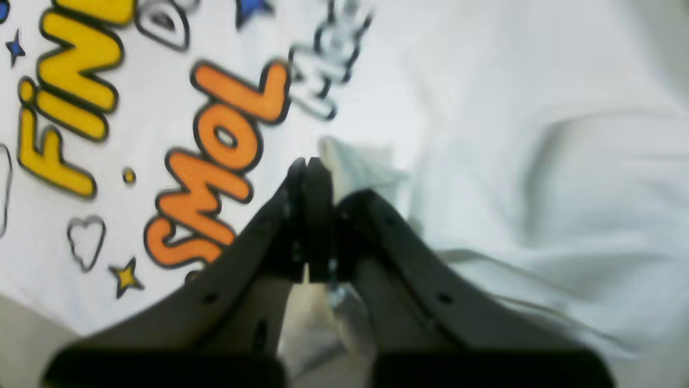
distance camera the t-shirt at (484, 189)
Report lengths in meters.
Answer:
Around 0.152 meters.
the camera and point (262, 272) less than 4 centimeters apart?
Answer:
No.
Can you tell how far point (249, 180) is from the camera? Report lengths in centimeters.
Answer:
About 17.0 centimeters.
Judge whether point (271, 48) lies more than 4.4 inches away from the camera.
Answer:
Yes.
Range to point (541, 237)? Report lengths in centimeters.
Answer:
Close to 14.2 centimeters.
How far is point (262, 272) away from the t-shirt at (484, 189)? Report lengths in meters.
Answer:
About 0.125 meters apart.
